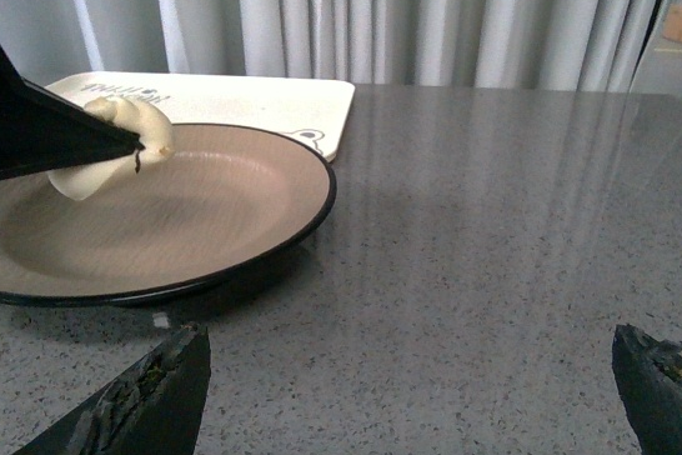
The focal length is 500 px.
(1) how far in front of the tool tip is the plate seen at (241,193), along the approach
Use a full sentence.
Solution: The along-axis distance from the fingertips to the plate seen at (241,193) works out to 24.4 centimetres.
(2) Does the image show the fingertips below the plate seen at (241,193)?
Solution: Yes.
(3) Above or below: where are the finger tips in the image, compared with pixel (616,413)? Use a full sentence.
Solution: In the image, the finger tips are above pixel (616,413).
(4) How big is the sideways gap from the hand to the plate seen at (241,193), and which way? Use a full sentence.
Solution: Measured sideways from the fingers, the position of the plate seen at (241,193) is 9.3 centimetres left.
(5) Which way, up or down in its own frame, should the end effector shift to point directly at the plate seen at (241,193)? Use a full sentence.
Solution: In the gripper frame, pointing straight at the plate seen at (241,193) requires the gripper to move down.
